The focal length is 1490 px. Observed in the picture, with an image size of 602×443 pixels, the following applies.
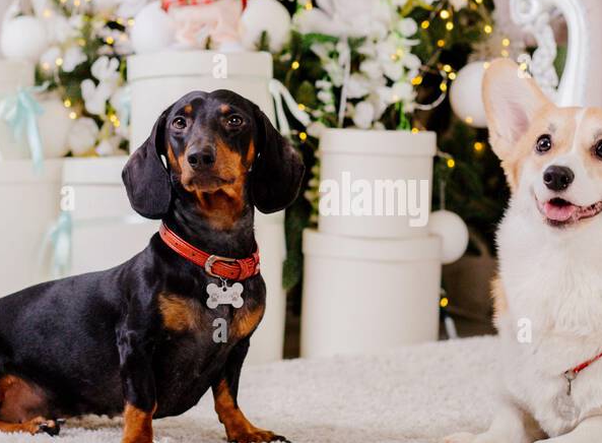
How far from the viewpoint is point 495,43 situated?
408 centimetres

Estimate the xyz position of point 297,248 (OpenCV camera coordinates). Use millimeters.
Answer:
(-7, 68, 3748)

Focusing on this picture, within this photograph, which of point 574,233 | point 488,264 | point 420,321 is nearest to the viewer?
point 574,233

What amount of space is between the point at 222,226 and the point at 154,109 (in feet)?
3.76

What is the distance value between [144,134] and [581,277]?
53.8 inches

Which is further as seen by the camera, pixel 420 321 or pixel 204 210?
pixel 420 321

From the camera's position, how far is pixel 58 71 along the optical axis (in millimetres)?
3866

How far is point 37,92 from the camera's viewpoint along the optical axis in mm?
3773

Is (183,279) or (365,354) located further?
(365,354)

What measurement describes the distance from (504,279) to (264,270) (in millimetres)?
1205

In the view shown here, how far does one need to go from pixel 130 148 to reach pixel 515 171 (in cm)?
165

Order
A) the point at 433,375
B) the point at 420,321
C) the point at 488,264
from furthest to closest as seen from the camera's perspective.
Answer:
the point at 488,264 > the point at 420,321 > the point at 433,375

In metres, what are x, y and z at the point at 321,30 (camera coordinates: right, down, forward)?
(0.05, -0.47, 3.71)

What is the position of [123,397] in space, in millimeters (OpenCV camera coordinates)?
(-273, 271, 2305)

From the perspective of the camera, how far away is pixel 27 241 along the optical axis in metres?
3.54

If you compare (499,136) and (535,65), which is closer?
(499,136)

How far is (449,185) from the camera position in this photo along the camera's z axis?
4062 millimetres

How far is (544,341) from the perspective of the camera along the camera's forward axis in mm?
2199

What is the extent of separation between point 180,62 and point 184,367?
1.19 m

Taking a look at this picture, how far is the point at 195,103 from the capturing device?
2.19 metres

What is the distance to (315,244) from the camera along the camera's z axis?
361cm

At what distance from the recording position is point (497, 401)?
7.47ft

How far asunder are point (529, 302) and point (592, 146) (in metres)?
0.25
